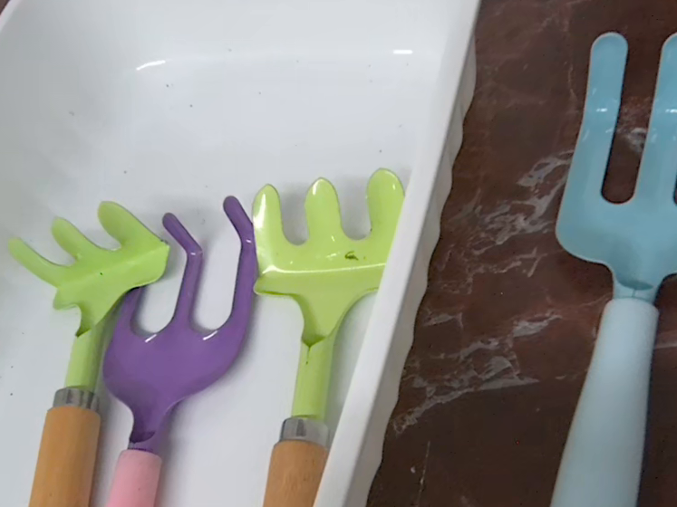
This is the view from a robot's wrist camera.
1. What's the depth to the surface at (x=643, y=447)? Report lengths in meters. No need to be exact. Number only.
0.19
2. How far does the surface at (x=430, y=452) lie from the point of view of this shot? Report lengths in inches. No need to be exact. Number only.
9
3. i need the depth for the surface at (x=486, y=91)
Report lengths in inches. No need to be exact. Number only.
12
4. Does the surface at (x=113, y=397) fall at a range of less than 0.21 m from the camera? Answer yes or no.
No
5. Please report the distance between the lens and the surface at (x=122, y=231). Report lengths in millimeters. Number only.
291
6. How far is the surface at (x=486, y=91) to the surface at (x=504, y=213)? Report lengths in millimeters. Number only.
66
